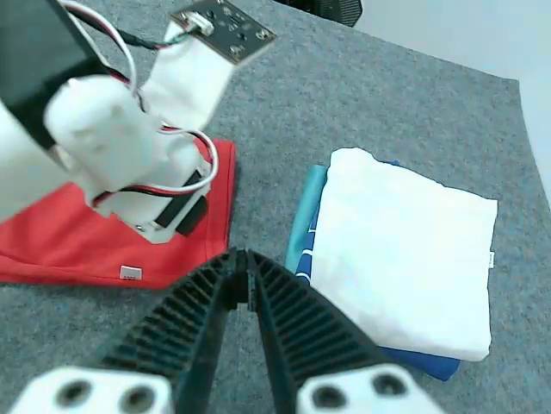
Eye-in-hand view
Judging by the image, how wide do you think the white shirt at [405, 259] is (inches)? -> 5.8
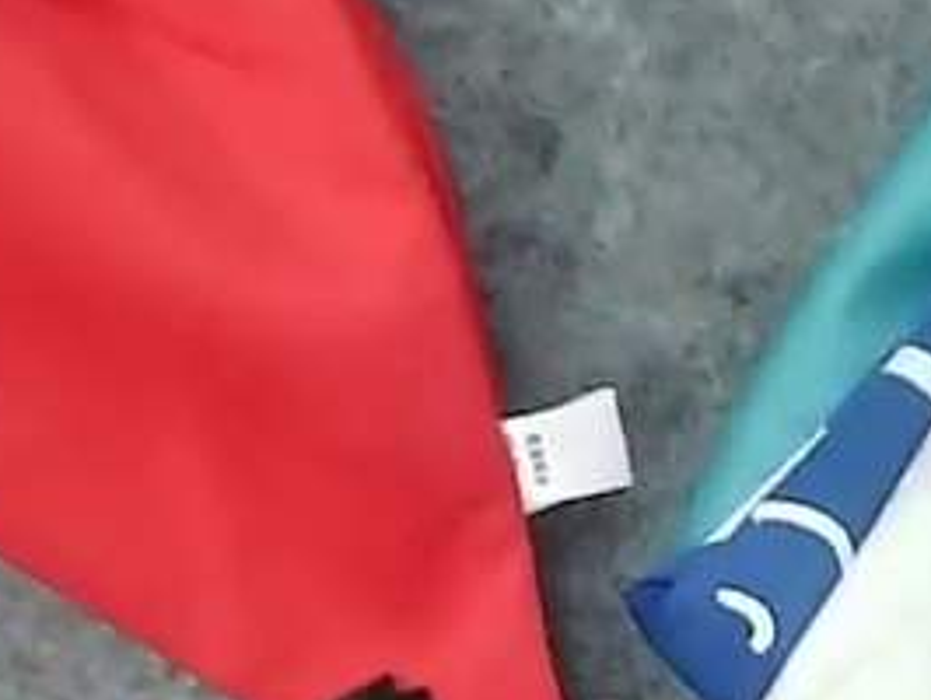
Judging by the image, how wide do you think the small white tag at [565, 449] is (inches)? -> 0.6
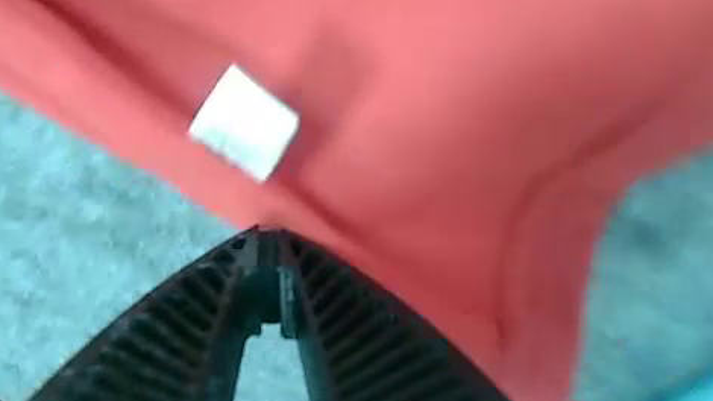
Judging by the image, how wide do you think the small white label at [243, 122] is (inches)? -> 0.7
